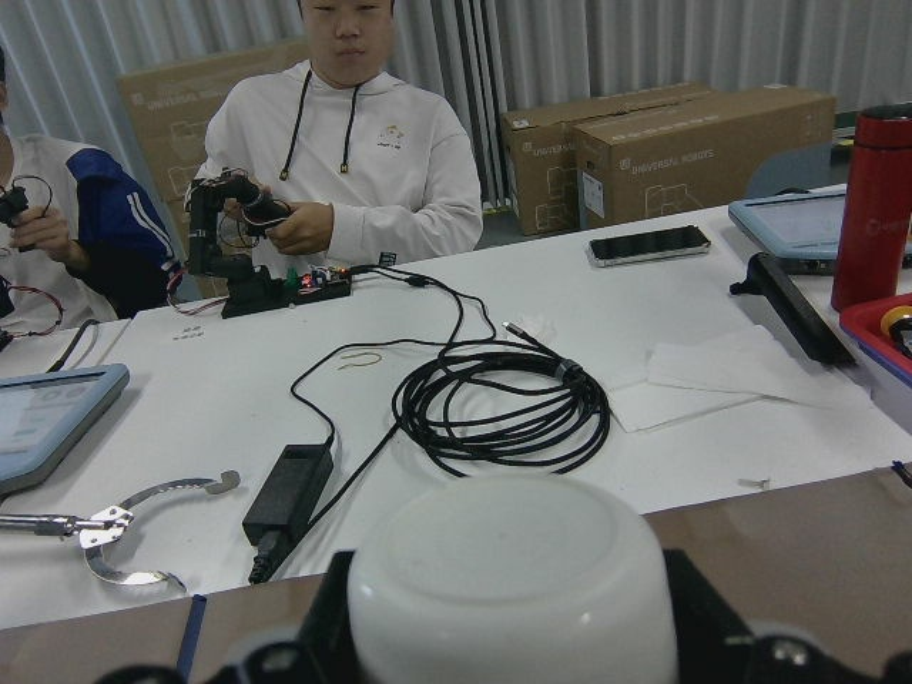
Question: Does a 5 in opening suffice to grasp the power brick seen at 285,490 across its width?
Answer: Yes.

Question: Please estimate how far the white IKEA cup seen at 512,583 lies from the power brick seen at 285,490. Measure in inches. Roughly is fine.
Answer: Approx. 21 in.

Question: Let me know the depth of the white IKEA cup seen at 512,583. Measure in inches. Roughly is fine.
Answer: Approx. 4 in.

